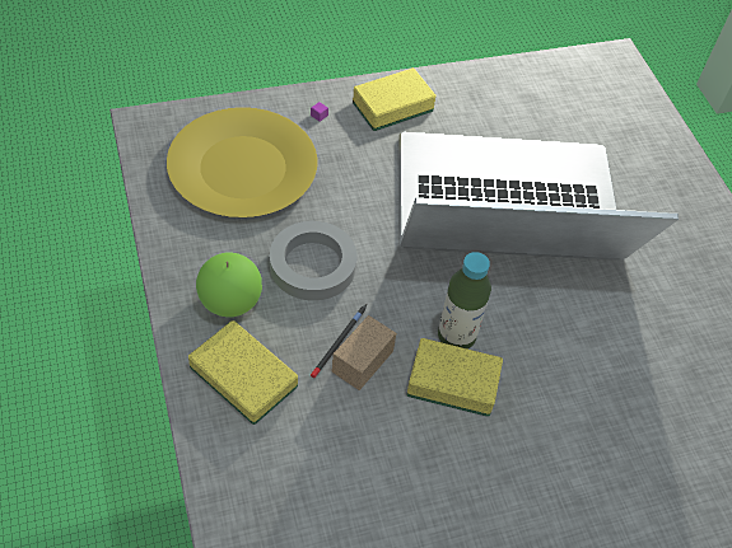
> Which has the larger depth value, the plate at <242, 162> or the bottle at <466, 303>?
The plate
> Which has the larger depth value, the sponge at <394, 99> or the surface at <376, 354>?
The sponge at <394, 99>
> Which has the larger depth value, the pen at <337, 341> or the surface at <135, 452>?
The surface at <135, 452>
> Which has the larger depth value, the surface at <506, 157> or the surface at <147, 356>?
The surface at <147, 356>
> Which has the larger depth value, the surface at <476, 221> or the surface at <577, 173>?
The surface at <577, 173>
